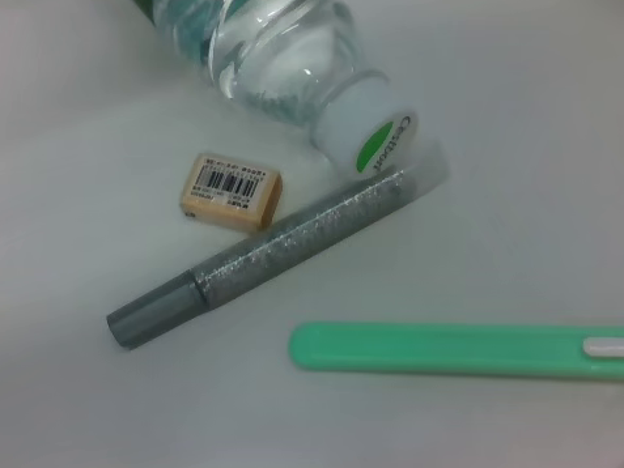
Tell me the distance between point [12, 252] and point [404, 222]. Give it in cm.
Roughly 14.3 cm.

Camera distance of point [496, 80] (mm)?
Roughly 299 mm.

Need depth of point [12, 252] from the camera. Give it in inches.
Roughly 11.5 in.

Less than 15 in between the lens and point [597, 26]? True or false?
True.

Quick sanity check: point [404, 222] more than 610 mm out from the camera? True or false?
False.

